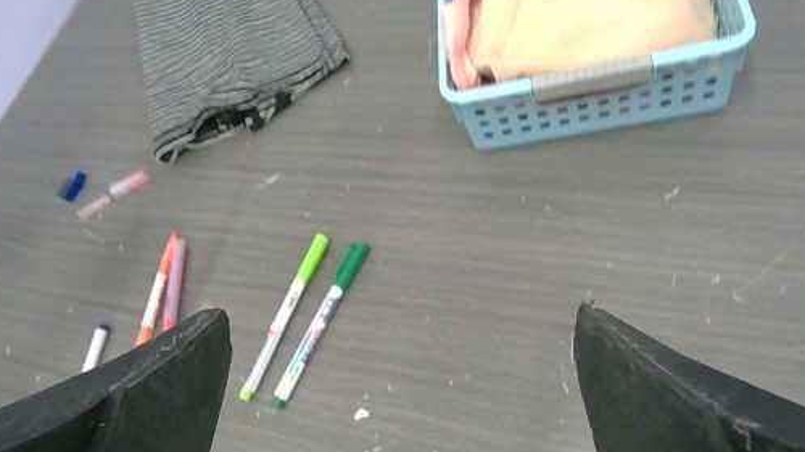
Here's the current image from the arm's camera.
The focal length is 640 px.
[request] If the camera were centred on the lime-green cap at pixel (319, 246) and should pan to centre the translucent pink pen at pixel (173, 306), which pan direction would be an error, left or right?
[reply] right
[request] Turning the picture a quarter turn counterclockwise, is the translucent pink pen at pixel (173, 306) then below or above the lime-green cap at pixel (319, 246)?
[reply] below
